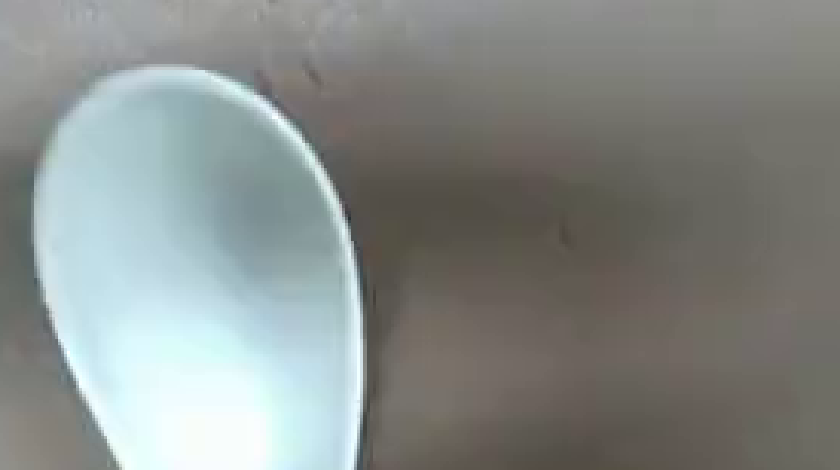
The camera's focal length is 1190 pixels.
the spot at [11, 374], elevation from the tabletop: 0.0 cm
